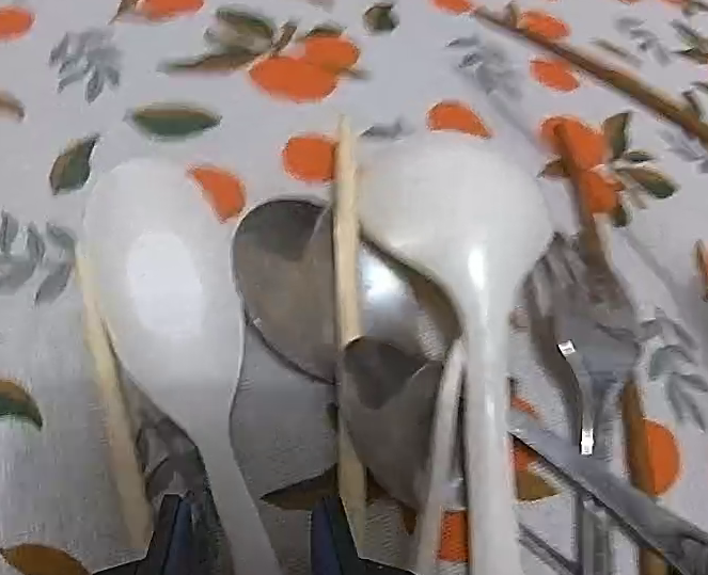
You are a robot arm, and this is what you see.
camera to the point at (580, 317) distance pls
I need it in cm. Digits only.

16.1

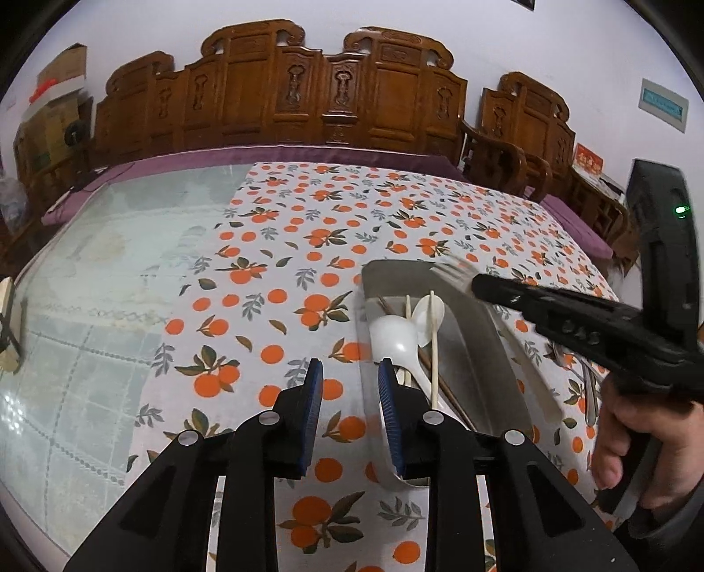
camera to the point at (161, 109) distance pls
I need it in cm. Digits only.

86.6

